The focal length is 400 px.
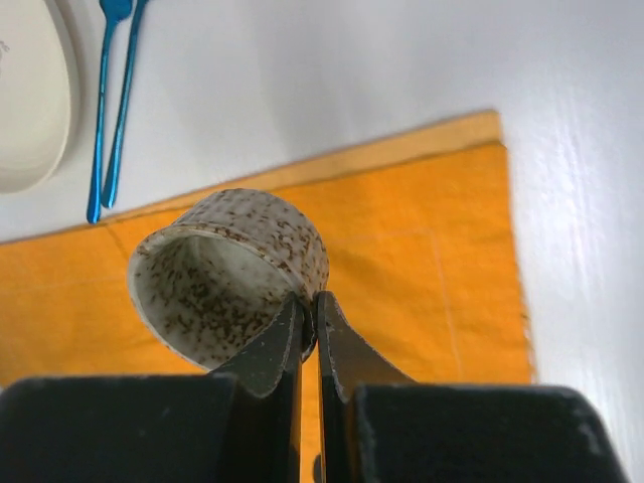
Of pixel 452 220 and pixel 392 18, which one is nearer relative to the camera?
pixel 392 18

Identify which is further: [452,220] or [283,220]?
[452,220]

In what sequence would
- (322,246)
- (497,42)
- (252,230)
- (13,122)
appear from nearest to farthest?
(252,230) < (322,246) < (497,42) < (13,122)

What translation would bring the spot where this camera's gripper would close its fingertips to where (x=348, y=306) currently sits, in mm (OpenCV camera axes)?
(23, 25, 138)

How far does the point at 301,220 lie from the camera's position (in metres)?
0.147

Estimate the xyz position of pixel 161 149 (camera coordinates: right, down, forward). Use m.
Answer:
(-0.114, -0.068, 0.280)

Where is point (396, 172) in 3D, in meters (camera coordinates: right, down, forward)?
(0.046, -0.044, 0.240)

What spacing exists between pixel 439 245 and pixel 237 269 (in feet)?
0.447

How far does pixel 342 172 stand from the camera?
25.0cm

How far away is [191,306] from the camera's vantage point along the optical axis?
16.7cm

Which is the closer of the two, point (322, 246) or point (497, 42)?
point (322, 246)

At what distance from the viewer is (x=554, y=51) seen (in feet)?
0.651

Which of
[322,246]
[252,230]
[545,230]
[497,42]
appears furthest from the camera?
[545,230]

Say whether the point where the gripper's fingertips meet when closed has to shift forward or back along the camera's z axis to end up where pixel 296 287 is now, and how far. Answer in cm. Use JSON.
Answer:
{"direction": "back", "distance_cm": 2.0}

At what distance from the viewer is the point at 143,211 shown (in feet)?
1.003

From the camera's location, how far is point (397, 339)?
0.286 metres

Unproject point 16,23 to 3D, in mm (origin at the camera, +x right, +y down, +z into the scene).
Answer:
(-212, -153, 271)

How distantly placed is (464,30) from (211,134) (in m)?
0.165

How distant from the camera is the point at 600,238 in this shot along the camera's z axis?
227 mm

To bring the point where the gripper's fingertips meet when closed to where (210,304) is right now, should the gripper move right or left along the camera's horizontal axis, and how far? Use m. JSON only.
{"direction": "left", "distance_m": 0.045}

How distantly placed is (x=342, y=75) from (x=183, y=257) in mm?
142

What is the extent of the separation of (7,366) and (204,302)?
1.376 ft

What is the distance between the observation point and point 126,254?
1.061 ft

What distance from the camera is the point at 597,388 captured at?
0.868ft

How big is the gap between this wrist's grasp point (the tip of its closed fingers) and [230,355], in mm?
46

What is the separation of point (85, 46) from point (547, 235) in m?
0.325

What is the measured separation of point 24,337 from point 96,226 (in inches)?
7.46
